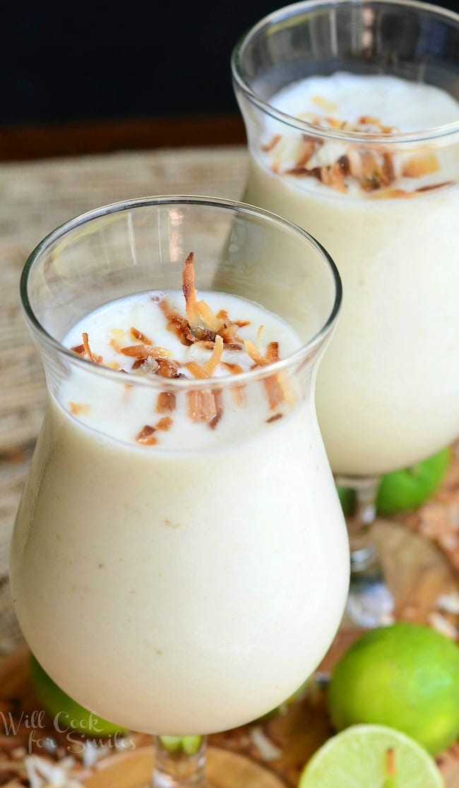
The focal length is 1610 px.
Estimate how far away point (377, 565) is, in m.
0.506
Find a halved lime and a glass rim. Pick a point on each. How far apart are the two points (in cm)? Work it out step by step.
Halved lime: at (412, 485), depth ~ 51.0 cm
Glass rim: at (178, 381), depth ~ 31.8 cm
Offset in the image plane ~ 7.5 cm
Depth offset = 51.0 - 31.8 = 19.2 cm
Total distance = sqrt(offset in the image plane**2 + depth offset**2) = sqrt(7.5**2 + 19.2**2) = 20.6 cm
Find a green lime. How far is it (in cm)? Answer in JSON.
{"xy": [67, 707], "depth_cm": 42.6}
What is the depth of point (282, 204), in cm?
40.8
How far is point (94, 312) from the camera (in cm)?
36.8
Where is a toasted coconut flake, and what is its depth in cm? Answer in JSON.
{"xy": [191, 293], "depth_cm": 36.2}
